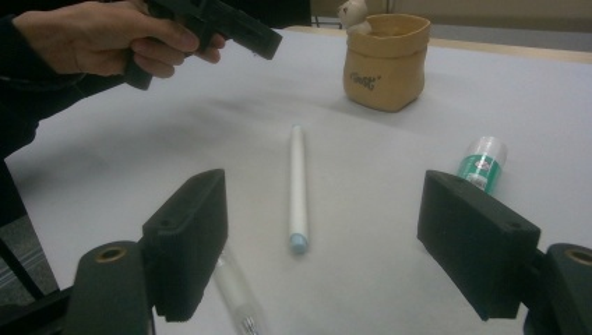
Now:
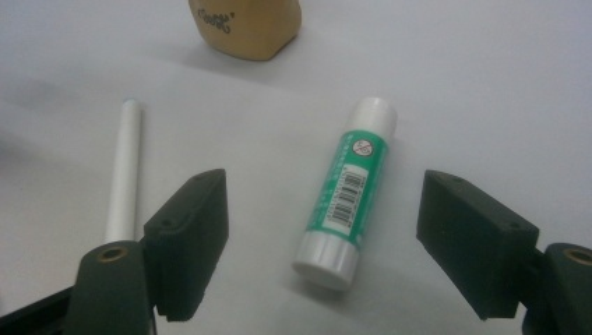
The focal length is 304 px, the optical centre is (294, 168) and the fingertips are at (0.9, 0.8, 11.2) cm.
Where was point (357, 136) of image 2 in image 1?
[478, 158]
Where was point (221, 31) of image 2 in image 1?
[366, 88]
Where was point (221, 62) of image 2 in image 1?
[359, 110]
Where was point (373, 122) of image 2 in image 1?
[490, 150]
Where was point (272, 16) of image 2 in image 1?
[407, 81]
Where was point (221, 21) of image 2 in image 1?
[368, 81]
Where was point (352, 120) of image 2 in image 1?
[472, 149]
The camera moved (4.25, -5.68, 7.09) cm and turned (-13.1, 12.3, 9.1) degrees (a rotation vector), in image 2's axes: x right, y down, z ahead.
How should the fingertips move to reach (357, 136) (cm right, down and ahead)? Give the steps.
Match in image 1: (478, 158)
Lens distortion: small
With the camera's turn undone = (478, 158) rotated by (13.1, -12.3, -9.1) degrees = (395, 68)
Disparity in y = 68 − 136 = -68 px
Pixels from centre = 68 − 168 = -100 px
Depth = (focal length × move down − pixels from centre × move ahead) / disparity = (304 × (-5.68) − (-100) × 7.09) / (-68) = (-1726.72 − (-709)) / (-68) = -1017.72 / (-68) = 15.0 cm
Right of the camera = (x − centre x) × depth / focal length = (357 − 294) × 15.0 / 304 = 3.1 cm
Down from the camera = (y − centre y) × depth / focal length = (136 − 168) × 15.0 / 304 = -1.6 cm
From the fingertips = (right, down, depth) − fingertips = (3.1, -1.6, 15.0) − (0.9, 0.8, 11.2) = (2.2, -2.4, 3.8) cm
Is that point where the fingertips would close? no
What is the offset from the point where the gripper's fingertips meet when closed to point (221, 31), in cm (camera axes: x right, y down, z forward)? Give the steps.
Match in image 1: (366, 88)
Lens distortion: small
With the camera's turn undone = (366, 88) rotated by (13.1, -12.3, -9.1) degrees = (283, 4)
Disparity in x = 283 − 221 = 62 px
Pixels from centre = 283 − 294 = -11 px
Depth = (focal length × move right − pixels from centre × move ahead) / disparity = (304 × 4.25 − (-11) × 7.09) / 62 = (1292 − (-77.99)) / 62 = 1369.99 / 62 = 22.1 cm
Right of the camera ≈ -5.4 cm
Down from the camera ≈ -10.1 cm
From the fingertips = (right, down, depth) − fingertips = (-5.4, -10.1, 22.1) − (0.9, 0.8, 11.2) = (-6.3, -10.9, 10.9) cm
Is that point where the fingertips would close? no
